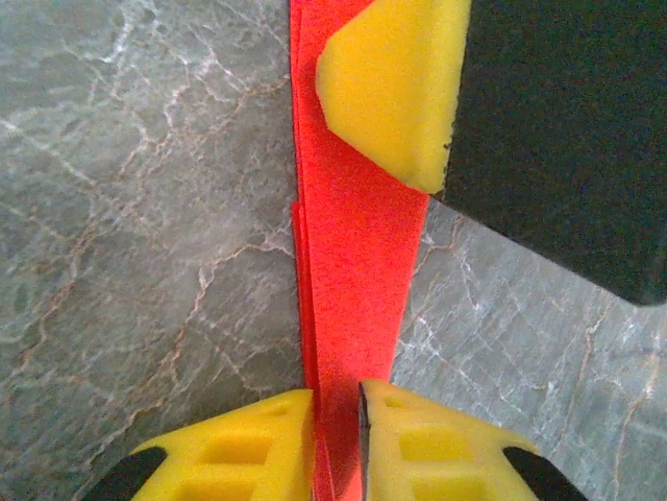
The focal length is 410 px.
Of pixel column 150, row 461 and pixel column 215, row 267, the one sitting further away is pixel column 215, row 267.
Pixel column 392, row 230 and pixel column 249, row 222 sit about 3.8 centimeters from each other.
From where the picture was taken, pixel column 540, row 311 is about 15.1 centimeters away.
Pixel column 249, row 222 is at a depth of 8.5 centimeters.
